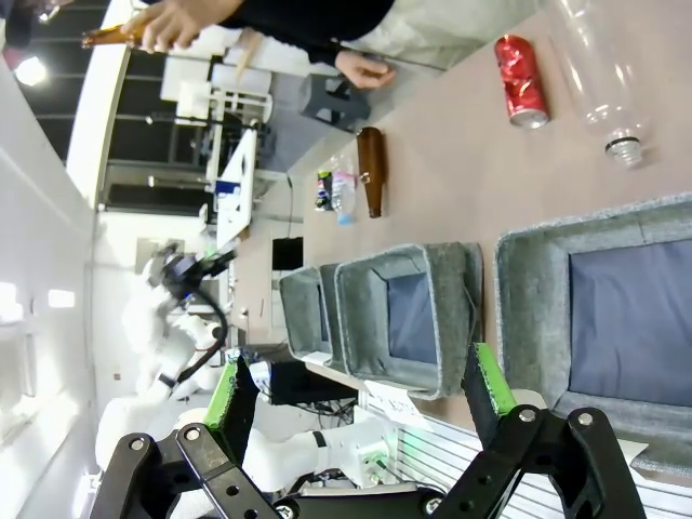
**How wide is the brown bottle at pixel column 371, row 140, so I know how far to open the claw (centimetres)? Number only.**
5

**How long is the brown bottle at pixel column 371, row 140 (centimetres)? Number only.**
19

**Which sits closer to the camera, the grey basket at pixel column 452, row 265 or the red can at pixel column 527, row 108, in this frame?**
red can

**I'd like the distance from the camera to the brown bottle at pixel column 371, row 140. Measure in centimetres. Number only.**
78

